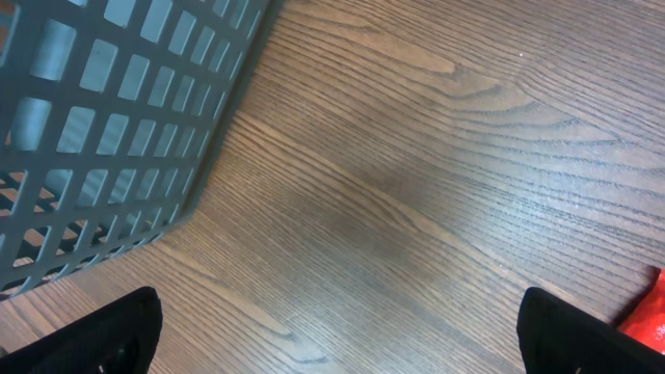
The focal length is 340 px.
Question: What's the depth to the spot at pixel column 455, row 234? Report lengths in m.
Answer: 0.284 m

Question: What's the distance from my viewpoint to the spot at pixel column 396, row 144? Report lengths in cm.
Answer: 29.5 cm

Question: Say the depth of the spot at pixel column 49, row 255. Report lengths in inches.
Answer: 7.4 in

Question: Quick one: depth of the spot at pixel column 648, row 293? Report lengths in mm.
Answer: 248 mm

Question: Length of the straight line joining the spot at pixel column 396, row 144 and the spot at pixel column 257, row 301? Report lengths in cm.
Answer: 20.4 cm

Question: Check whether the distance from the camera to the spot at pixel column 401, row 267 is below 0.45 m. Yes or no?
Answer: yes

